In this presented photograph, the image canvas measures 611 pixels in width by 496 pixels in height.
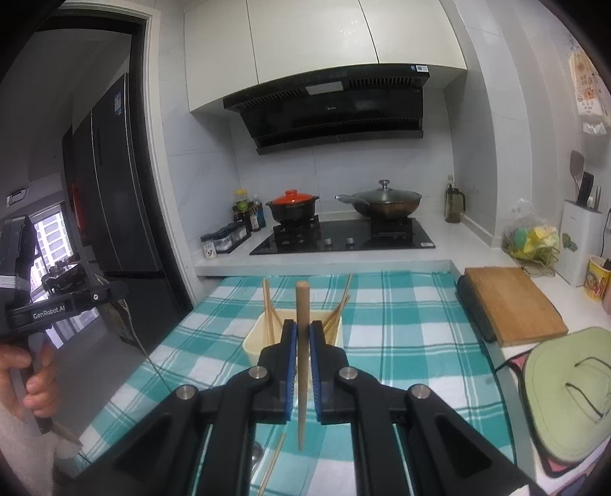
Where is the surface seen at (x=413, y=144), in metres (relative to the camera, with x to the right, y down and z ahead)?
(0.594, -0.637, 1.026)

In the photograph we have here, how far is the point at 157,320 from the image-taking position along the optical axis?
1.181 metres

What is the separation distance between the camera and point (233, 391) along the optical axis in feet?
0.226

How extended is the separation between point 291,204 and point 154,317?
103.2cm

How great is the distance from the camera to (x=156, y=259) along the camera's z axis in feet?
3.155

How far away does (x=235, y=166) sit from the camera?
1306mm

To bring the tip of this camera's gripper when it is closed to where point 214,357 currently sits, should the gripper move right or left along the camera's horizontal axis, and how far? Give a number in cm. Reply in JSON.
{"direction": "left", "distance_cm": 21.7}

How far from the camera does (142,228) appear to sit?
91.0 cm

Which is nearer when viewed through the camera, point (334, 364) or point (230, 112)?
point (334, 364)

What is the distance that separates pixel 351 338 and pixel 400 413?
0.490 m

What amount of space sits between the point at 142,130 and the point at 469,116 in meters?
1.379

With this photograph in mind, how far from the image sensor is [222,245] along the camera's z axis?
3.457 ft

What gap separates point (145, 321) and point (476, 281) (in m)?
1.686

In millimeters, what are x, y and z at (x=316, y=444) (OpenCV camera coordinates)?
(25, 297, 301)

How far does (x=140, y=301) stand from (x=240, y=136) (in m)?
1.173

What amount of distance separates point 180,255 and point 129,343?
156.9 centimetres

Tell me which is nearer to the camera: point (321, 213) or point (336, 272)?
point (336, 272)

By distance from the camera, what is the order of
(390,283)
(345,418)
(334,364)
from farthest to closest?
(390,283), (334,364), (345,418)

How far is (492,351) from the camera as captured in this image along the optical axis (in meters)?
0.336

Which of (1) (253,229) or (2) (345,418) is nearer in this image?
(2) (345,418)

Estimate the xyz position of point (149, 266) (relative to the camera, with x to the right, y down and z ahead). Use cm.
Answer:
(-76.1, 1.5, 100.5)

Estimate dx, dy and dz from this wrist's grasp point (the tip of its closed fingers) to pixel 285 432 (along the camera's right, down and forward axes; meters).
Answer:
(-0.028, 0.256, 0.201)

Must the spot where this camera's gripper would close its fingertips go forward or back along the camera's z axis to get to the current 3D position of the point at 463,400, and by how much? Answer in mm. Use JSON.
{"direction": "forward", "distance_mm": 168}

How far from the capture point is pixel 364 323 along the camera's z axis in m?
0.570

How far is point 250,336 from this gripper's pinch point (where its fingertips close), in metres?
0.314

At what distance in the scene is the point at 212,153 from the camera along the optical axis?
3.577ft

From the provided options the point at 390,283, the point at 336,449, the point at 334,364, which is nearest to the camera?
the point at 334,364
